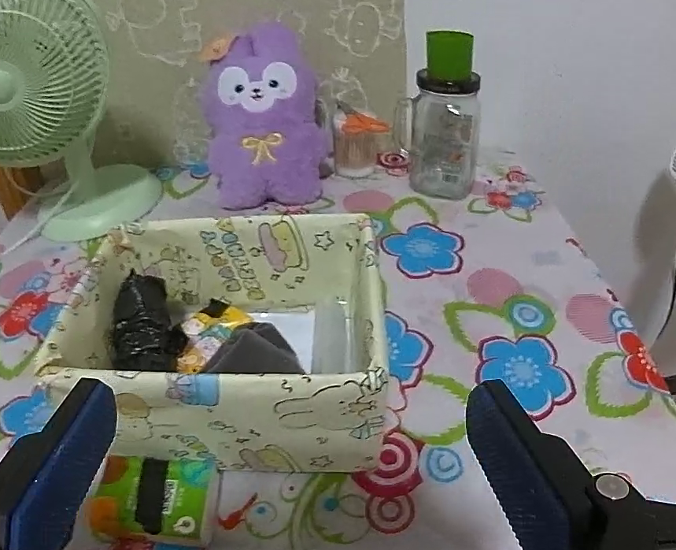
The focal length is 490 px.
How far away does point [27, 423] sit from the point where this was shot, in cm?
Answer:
30.8 cm
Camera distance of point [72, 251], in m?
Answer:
0.492 m
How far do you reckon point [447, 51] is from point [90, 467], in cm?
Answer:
48.8 cm
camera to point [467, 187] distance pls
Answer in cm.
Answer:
53.8 cm
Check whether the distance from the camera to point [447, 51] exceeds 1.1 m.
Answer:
no
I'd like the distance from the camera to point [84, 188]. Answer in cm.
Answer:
53.4 cm
